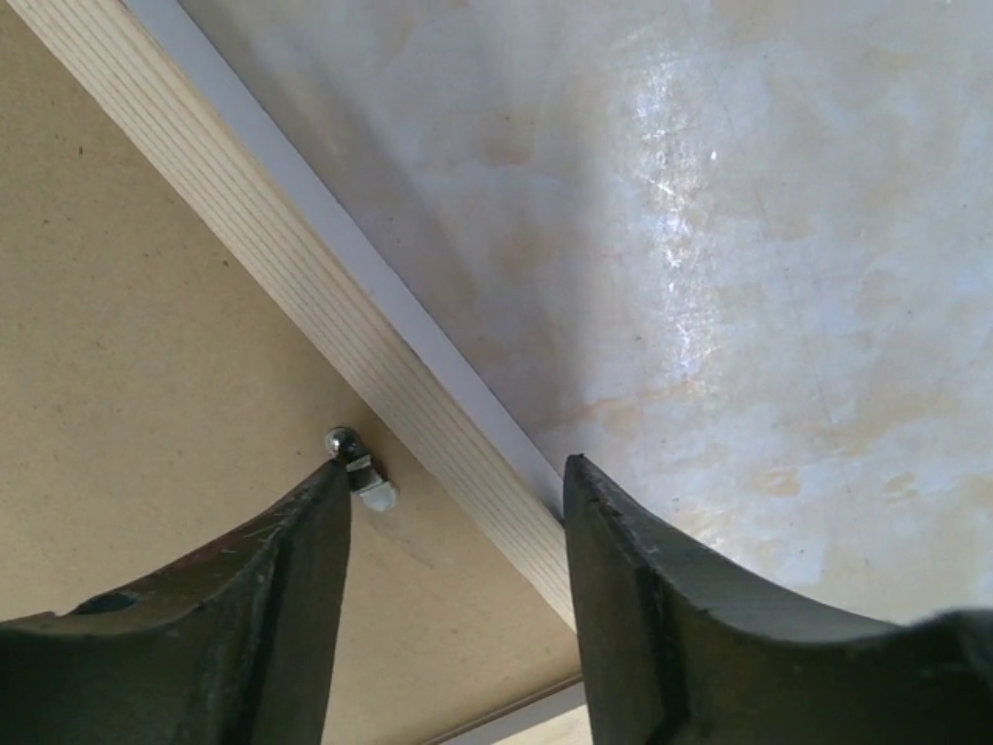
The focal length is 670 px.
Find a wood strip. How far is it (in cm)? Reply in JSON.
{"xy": [129, 45], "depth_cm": 11.1}
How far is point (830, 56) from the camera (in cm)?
12.0
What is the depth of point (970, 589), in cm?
17.4
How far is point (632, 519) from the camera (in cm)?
10.5
